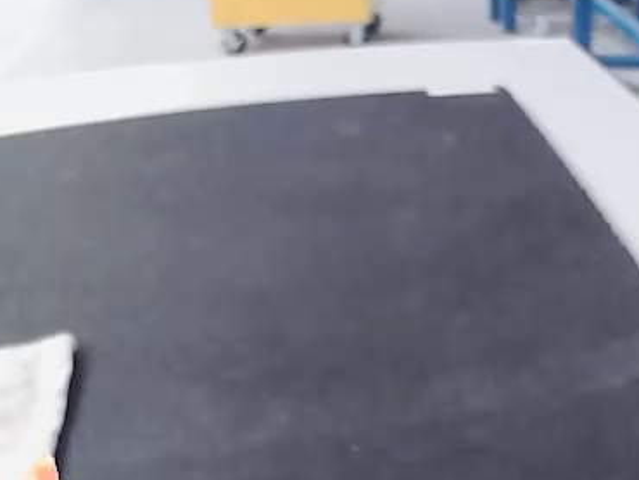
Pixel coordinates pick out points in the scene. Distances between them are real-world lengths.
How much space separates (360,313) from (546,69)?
0.56 metres

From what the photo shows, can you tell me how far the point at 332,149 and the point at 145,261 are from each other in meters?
0.22

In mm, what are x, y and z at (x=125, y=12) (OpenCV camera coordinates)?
(-1173, -1370, 5386)

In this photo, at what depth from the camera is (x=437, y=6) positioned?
490.4cm

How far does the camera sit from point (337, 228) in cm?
63.9

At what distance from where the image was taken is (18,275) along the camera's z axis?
61.5cm

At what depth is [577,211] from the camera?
0.64 meters

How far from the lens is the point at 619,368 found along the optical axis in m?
0.46

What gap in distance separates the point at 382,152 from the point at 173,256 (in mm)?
222

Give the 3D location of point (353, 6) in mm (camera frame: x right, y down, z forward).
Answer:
(135, -1044, 4100)

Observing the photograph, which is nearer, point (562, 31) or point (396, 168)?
point (396, 168)

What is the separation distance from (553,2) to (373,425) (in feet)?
15.01

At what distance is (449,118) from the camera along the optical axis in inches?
32.97

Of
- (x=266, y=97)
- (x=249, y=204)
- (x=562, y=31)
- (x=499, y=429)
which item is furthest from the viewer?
(x=562, y=31)

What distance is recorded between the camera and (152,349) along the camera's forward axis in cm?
51.6

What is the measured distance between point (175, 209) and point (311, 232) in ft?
0.38

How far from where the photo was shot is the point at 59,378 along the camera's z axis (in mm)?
489

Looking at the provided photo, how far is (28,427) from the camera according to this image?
0.45 metres

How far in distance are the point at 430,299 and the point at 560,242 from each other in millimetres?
112

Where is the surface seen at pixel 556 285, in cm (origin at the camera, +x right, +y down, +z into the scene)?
(13.9, 2.6, 54.6)

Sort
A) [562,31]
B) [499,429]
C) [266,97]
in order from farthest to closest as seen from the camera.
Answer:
[562,31], [266,97], [499,429]

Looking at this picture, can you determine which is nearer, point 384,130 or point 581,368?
point 581,368
